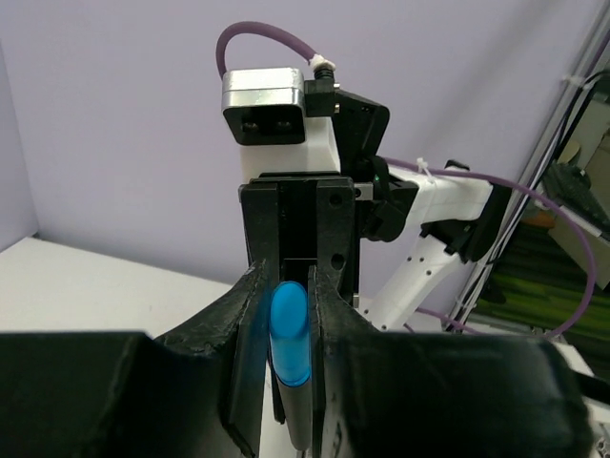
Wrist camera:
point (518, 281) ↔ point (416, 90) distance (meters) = 2.501
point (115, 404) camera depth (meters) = 0.030
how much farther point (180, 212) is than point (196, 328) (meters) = 0.737
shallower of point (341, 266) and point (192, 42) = point (341, 266)
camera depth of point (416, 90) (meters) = 0.625
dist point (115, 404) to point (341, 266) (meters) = 0.176
